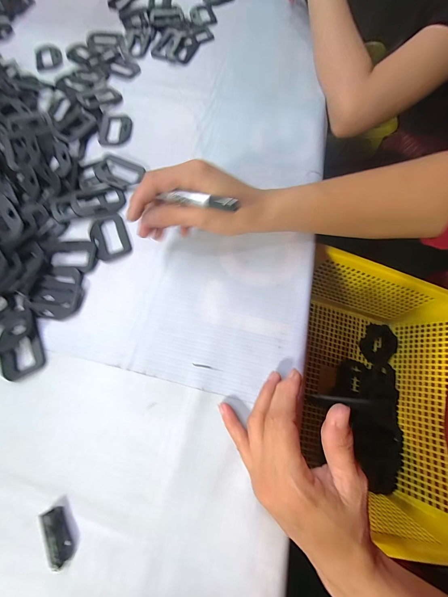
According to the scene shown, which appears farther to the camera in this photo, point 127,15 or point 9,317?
point 127,15

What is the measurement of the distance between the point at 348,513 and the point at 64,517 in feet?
0.706

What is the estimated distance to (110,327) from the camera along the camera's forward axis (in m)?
0.268

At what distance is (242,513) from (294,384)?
4.55 inches

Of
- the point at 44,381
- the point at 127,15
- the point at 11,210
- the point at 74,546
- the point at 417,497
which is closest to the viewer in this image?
the point at 74,546

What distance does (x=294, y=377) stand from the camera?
0.651ft

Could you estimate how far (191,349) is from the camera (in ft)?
0.838

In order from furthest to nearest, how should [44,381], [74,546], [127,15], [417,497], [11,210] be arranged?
[127,15] → [417,497] → [11,210] → [44,381] → [74,546]

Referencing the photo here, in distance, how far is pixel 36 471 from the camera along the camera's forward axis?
222 millimetres

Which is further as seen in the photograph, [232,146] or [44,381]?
[232,146]

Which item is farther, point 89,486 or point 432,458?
point 432,458

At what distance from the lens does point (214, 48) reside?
1.390 feet

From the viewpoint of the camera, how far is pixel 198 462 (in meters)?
0.220

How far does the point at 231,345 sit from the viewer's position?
0.255 meters

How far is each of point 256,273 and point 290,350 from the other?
0.090m

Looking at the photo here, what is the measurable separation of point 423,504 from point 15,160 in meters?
0.670

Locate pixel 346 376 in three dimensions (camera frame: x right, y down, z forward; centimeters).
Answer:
(18.6, 11.9, 39.4)

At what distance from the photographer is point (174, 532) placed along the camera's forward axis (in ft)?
0.662

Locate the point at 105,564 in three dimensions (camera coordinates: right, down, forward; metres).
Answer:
(-0.090, 0.202, 0.196)

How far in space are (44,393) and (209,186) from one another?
0.804 ft

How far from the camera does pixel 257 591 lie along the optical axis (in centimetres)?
18.9

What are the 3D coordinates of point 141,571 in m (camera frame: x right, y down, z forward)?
(-0.062, 0.204, 0.193)

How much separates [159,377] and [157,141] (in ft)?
1.049
